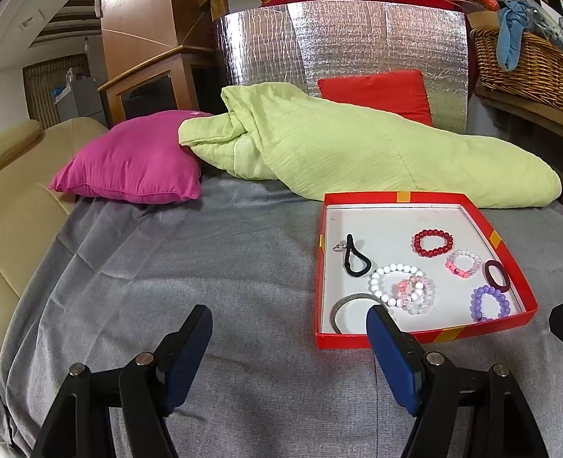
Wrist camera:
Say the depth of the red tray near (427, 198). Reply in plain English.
From the viewpoint of this photo, the red tray near (427, 198) is 15.3 inches away.
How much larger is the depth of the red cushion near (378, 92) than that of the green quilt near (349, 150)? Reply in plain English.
Compared with the green quilt near (349, 150), the red cushion near (378, 92) is farther from the lens by 14.3 inches.
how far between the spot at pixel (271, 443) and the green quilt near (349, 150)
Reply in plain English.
The real-world distance between the spot at pixel (271, 443) and the green quilt near (349, 150) is approximately 17.0 inches.
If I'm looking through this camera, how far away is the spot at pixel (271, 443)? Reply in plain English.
The estimated depth of the spot at pixel (271, 443) from the camera is 6.0 inches.
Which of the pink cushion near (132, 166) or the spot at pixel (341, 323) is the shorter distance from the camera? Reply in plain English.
Out of the pink cushion near (132, 166) and the spot at pixel (341, 323), closest to the camera is the spot at pixel (341, 323).
